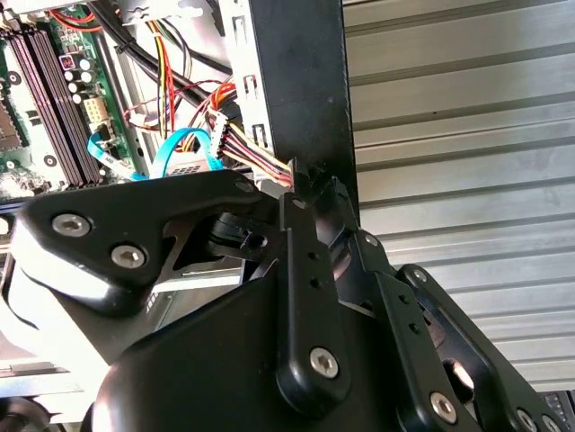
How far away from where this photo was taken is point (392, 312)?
0.089m

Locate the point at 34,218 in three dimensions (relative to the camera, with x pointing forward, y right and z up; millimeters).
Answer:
(68, -49, -1)

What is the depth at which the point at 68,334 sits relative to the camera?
0.069m

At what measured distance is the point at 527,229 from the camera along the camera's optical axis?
0.362 m

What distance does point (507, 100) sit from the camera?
1.018 feet

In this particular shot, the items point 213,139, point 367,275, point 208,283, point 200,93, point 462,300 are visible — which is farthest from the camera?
point 462,300

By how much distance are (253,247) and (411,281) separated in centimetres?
5.4

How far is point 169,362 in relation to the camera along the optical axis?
5.8 centimetres

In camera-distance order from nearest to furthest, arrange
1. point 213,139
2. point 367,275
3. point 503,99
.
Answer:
point 367,275
point 213,139
point 503,99

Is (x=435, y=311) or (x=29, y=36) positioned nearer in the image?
(x=435, y=311)

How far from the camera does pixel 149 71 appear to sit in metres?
0.263

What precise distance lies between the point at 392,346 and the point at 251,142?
0.108 metres

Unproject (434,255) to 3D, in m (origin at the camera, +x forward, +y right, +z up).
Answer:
(0.381, 0.159, -0.044)

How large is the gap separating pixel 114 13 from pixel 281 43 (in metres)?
0.161

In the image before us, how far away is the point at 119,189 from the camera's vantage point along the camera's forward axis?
86 mm

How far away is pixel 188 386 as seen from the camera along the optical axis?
57 millimetres

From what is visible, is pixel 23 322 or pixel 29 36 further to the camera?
pixel 29 36

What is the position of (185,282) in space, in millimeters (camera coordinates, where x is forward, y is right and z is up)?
(219, -62, -42)

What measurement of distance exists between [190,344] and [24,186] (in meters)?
0.375

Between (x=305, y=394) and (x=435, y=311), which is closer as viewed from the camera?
(x=305, y=394)

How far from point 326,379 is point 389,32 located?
30.2cm

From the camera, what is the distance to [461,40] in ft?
0.959

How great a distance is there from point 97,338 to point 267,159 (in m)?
0.107
